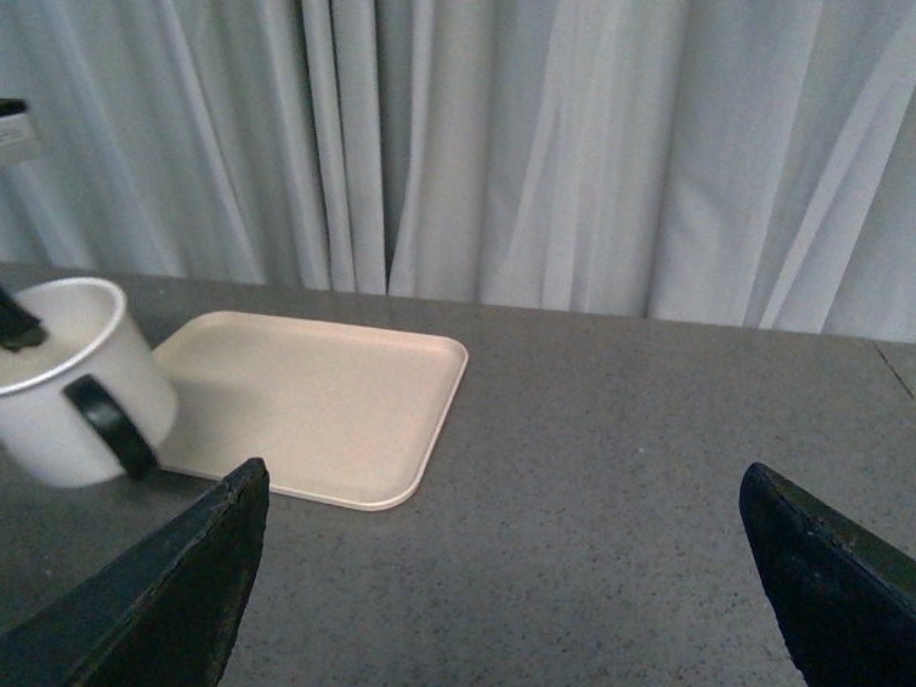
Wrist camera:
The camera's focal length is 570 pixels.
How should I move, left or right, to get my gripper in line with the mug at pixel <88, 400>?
left
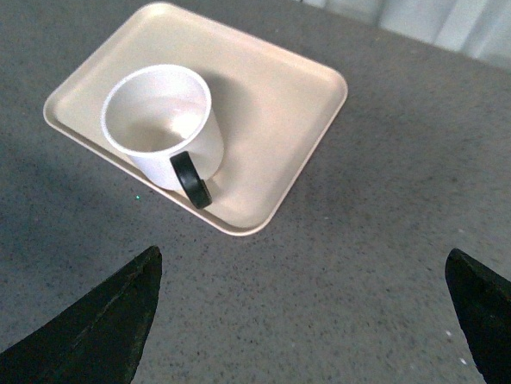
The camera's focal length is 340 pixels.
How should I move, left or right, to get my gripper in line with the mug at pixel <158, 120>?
left
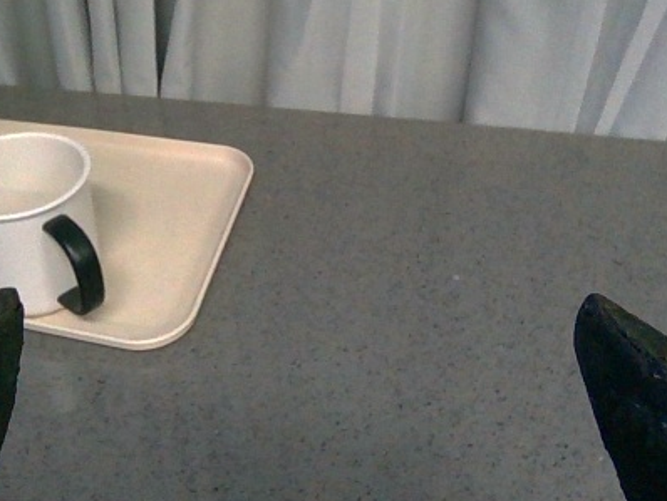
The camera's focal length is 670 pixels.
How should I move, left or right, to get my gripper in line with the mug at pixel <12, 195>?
left
